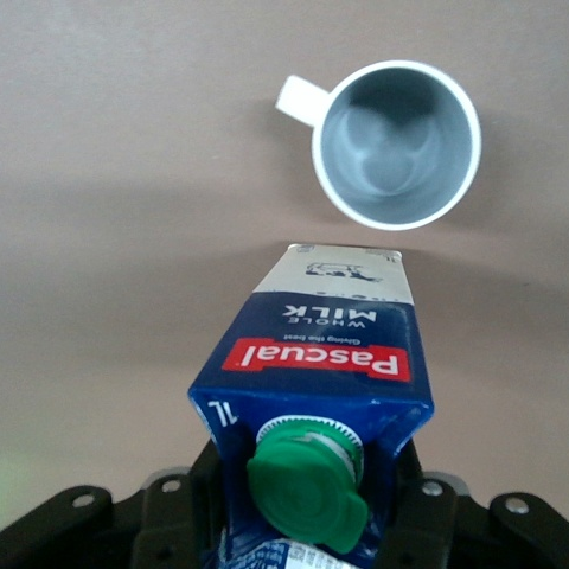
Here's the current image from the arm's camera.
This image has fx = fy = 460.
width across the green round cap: 0.03 meters
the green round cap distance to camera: 0.11 meters
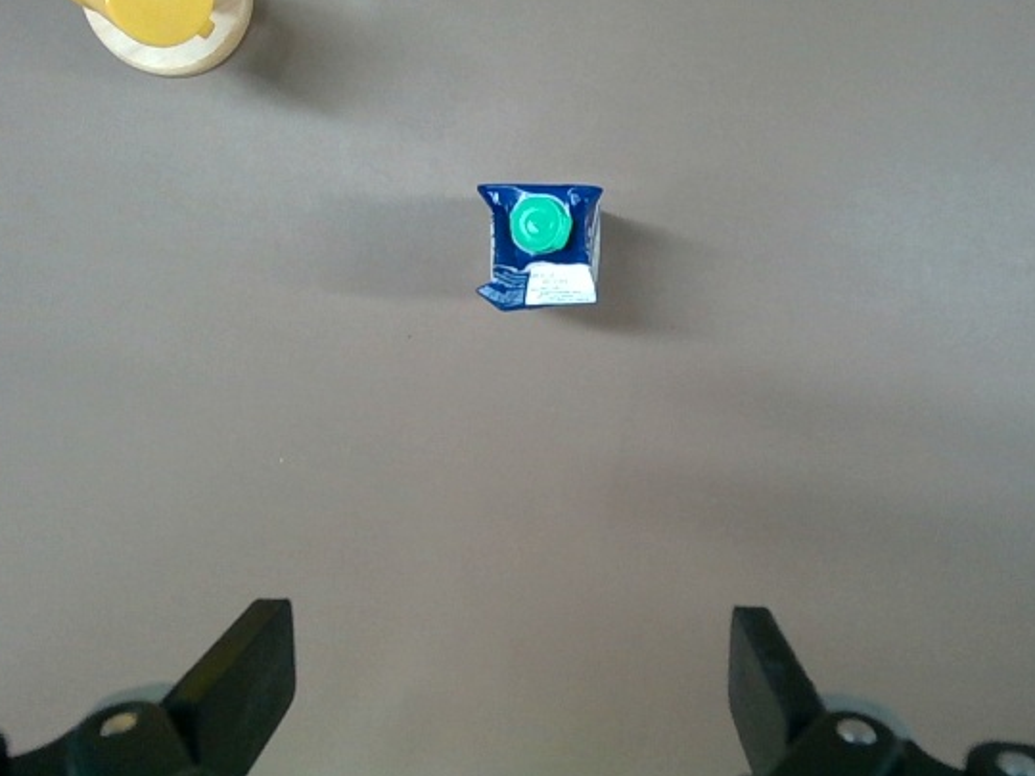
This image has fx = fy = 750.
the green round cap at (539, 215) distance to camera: 0.41 meters
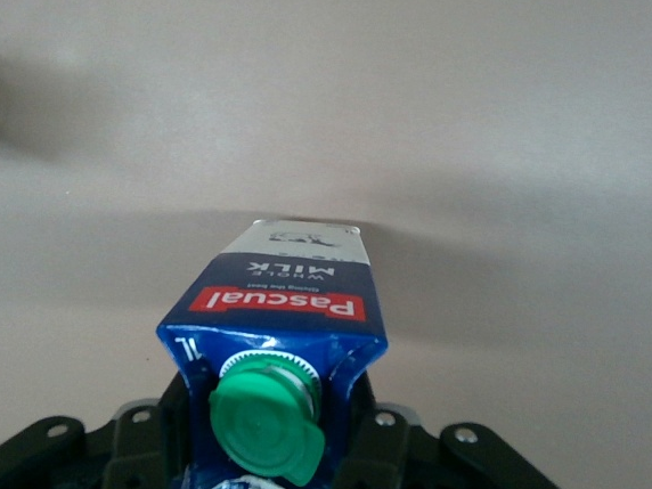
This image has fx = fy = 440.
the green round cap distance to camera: 0.12 meters
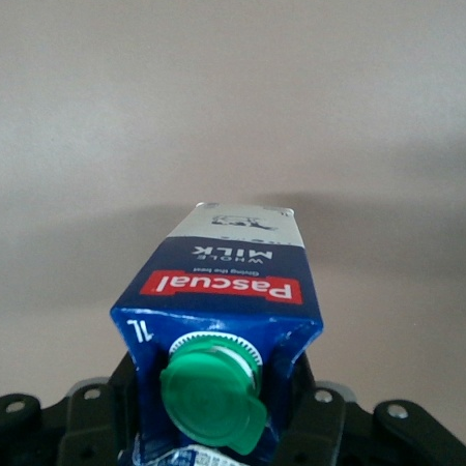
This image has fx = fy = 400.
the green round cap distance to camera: 0.12 meters
